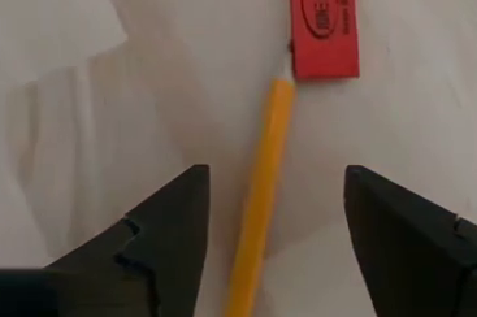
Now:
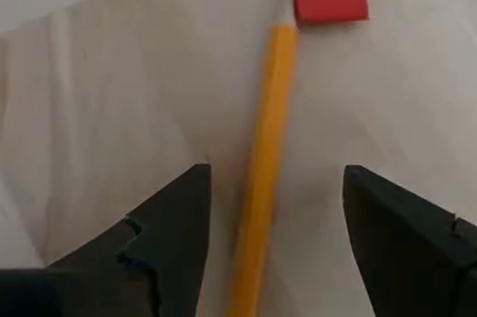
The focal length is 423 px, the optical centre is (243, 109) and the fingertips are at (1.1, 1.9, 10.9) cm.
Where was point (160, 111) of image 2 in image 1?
[168, 150]
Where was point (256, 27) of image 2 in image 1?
[257, 80]
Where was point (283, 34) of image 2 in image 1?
[282, 85]
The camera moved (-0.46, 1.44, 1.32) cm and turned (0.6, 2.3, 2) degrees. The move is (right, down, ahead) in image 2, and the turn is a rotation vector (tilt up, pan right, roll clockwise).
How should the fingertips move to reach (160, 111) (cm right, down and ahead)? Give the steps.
In image 1: (168, 150)
Lens distortion: small
With the camera's turn undone = (168, 150) rotated by (-0.6, -2.3, -2) degrees = (152, 158)
Disparity in y = 158 - 111 = 47 px
Pixels from centre = 158 - 109 = 49 px
Depth = (focal length × move down - pixels from centre × move ahead) / disparity = (423 × 1.44 - 49 × 1.32) / 47 = (609.12 - 64.68) / 47 = 544.44 / 47 = 11.6 cm
Right of the camera = (x - centre x) × depth / focal length = (160 - 243) × 11.6 / 423 = -2.3 cm
Down from the camera = (y - centre y) × depth / focal length = (111 - 109) × 11.6 / 423 = 0.1 cm
From the fingertips = (right, down, depth) - fingertips = (-2.3, 0.1, 11.6) - (1.1, 1.9, 10.9) = (-3.4, -1.8, 0.7) cm
If I closed now, would that point be between the fingertips? maybe
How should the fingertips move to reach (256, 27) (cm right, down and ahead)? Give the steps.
In image 1: (257, 80)
Lens distortion: small
With the camera's turn undone = (257, 80) rotated by (-0.6, -2.3, -2) degrees = (239, 84)
Disparity in y = 84 - 27 = 57 px
Pixels from centre = 84 - 109 = -25 px
Depth = (focal length × move down - pixels from centre × move ahead) / disparity = (423 × 1.44 - (-25) × 1.32) / 57 = (609.12 - (-33)) / 57 = 642.12 / 57 = 11.3 cm
Right of the camera = (x - centre x) × depth / focal length = (256 - 243) × 11.3 / 423 = 0.3 cm
Down from the camera = (y - centre y) × depth / focal length = (27 - 109) × 11.3 / 423 = -2.2 cm
From the fingertips = (right, down, depth) - fingertips = (0.3, -2.2, 11.3) - (1.1, 1.9, 10.9) = (-0.8, -4.1, 0.4) cm
If I closed now, would that point be between the fingertips? no
